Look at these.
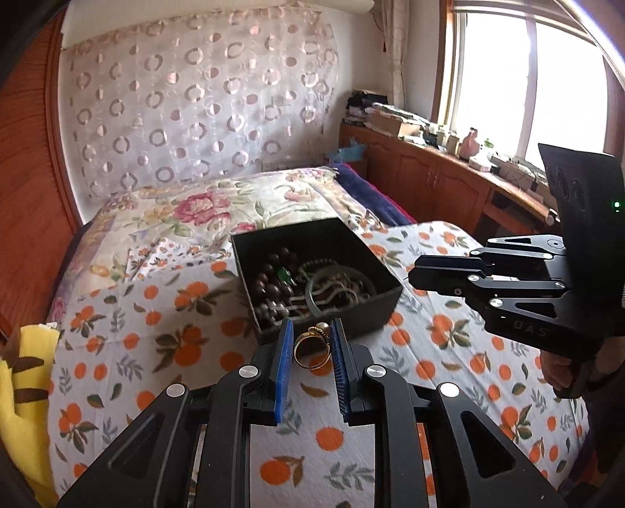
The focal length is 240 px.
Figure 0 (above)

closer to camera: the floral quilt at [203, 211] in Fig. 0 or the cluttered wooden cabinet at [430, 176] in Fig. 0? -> floral quilt
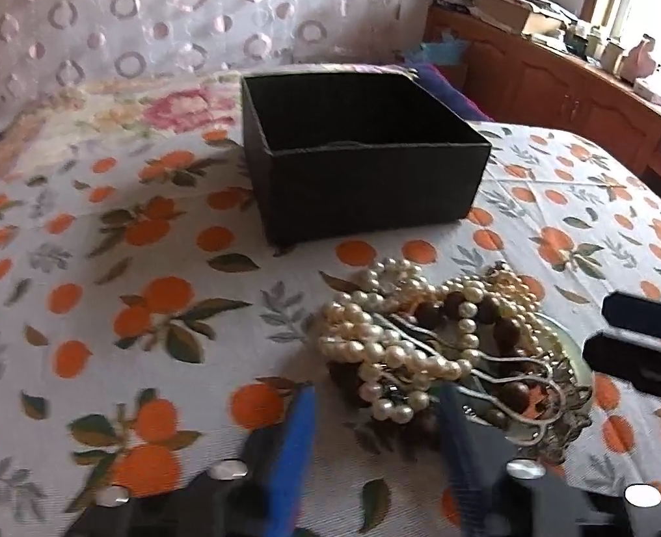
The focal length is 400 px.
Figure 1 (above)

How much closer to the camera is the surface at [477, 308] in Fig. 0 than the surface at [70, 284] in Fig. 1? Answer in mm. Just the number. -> 69
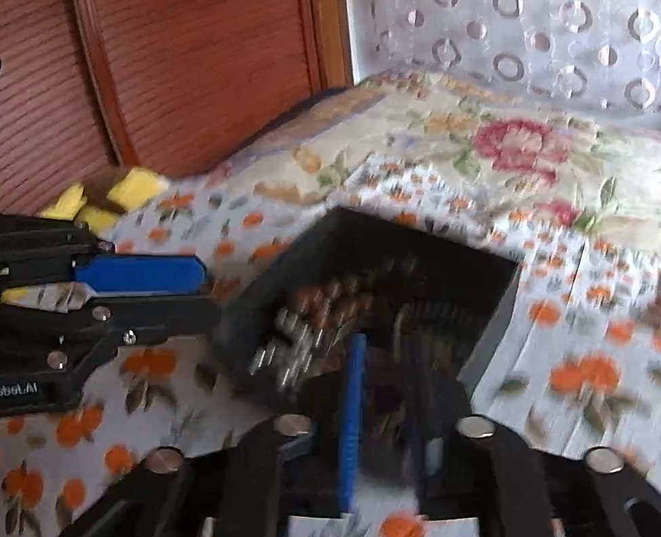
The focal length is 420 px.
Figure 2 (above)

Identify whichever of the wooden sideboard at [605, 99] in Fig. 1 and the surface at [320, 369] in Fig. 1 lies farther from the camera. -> wooden sideboard at [605, 99] in Fig. 1
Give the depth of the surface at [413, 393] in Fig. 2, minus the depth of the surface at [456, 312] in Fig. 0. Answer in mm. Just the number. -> -160
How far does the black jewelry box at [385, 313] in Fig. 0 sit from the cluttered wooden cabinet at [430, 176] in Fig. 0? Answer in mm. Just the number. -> 1456
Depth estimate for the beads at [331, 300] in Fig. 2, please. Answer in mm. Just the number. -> 258
